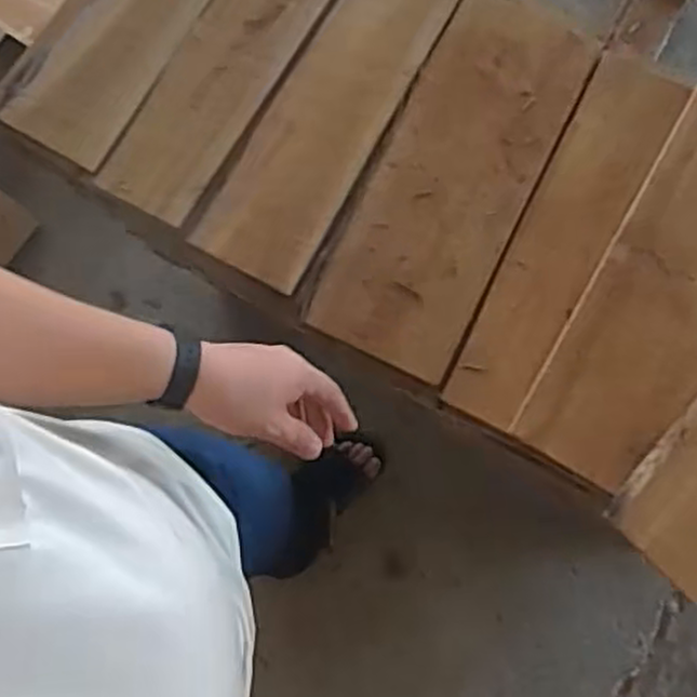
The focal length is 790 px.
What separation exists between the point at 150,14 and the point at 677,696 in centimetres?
134.7

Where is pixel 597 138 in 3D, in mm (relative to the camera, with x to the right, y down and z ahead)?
(315, -270, 991)

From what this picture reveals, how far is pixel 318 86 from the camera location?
3.327 ft

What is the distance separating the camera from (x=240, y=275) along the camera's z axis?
0.985 m

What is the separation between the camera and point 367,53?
1016 mm

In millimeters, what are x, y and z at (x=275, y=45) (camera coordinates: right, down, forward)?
(-100, -413, 1037)

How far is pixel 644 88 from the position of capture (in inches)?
39.56

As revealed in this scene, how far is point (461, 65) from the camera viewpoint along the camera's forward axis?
999 mm

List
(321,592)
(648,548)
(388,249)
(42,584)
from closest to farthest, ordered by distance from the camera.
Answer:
(42,584) < (648,548) < (388,249) < (321,592)

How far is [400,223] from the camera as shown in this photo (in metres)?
0.980

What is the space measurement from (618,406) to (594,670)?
0.645 metres

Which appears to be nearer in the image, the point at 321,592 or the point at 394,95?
the point at 394,95

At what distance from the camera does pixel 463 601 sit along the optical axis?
1.433m

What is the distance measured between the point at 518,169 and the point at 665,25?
0.727m

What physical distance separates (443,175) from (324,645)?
0.869 meters

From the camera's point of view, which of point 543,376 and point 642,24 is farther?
point 642,24

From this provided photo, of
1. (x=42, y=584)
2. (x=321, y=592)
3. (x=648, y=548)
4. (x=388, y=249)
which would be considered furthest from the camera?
(x=321, y=592)

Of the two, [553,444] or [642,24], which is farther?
[642,24]

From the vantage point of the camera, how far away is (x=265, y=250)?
98.1cm

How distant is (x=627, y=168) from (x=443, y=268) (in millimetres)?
265

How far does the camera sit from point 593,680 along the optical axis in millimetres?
1373

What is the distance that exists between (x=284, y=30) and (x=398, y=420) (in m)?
0.699

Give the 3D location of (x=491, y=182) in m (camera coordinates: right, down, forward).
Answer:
(0.178, -0.212, 0.979)
